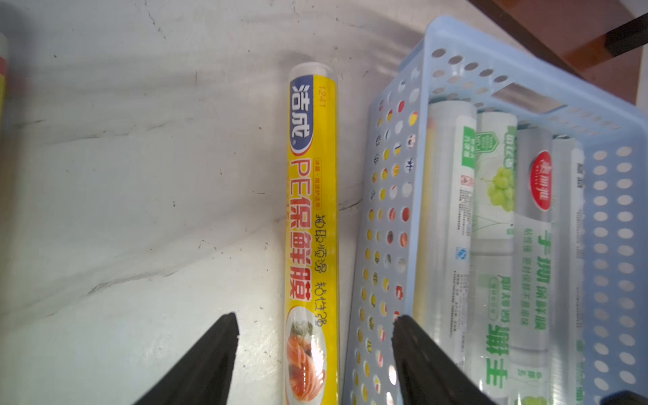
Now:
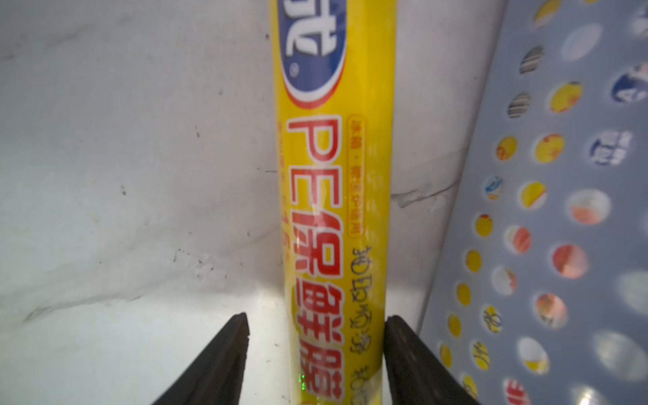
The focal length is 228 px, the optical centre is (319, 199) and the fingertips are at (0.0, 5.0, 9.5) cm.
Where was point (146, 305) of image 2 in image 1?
[176, 279]
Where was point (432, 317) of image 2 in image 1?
[358, 272]
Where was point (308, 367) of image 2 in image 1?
[293, 282]
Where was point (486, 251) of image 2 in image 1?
[373, 227]
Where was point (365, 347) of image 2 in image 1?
[322, 269]
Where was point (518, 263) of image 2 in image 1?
[381, 225]
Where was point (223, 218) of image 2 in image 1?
[231, 220]
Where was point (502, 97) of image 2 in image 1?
[371, 156]
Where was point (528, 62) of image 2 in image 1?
[377, 141]
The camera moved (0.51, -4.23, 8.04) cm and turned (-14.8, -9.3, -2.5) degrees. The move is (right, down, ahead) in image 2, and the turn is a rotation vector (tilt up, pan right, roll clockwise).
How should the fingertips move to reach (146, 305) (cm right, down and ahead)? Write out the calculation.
In image 1: (176, 279)
Lens distortion: small
Corrected for the turn = (176, 279) rotated by (14.8, 9.3, 2.5) degrees = (227, 209)
Parallax in y = 209 - 305 = -96 px
Pixels from centre = 209 - 199 = 10 px
Depth = (focal length · move down - pixels from centre · move ahead) / parallax = (228 · (-4.23) - 10 · 8.04) / (-96) = (-964.44 - 80.4) / (-96) = -1044.84 / (-96) = 10.9 cm
Right of the camera ≈ -8.3 cm
Down from the camera ≈ 4.7 cm
From the fingertips = (right, down, depth) - fingertips = (-8.3, 4.7, 10.9) - (0.0, 5.0, 9.5) = (-8.3, -0.3, 1.4) cm
Between the fingers? no
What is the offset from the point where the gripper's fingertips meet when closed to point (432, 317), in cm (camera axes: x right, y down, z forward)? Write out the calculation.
In image 1: (358, 272)
Lens distortion: small
Corrected for the turn = (358, 272) rotated by (14.8, 9.3, 2.5) degrees = (393, 215)
Parallax in y = 215 - 317 = -102 px
Pixels from centre = 215 - 199 = 16 px
Depth = (focal length · move down - pixels from centre · move ahead) / parallax = (228 · (-4.23) - 16 · 8.04) / (-102) = (-964.44 - 128.64) / (-102) = -1093.08 / (-102) = 10.7 cm
Right of the camera ≈ 5.3 cm
Down from the camera ≈ 5.2 cm
From the fingertips = (right, down, depth) - fingertips = (5.3, 5.2, 10.7) - (0.0, 5.0, 9.5) = (5.3, 0.2, 1.2) cm
Between the fingers? no
